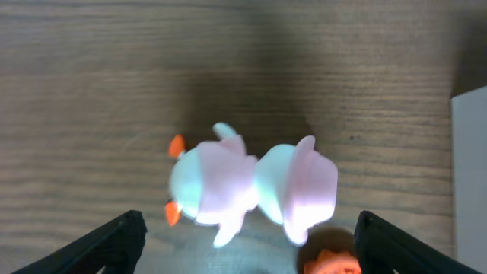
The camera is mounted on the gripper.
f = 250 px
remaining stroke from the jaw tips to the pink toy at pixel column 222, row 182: 51 millimeters
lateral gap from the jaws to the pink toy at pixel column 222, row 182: left 13 millimeters
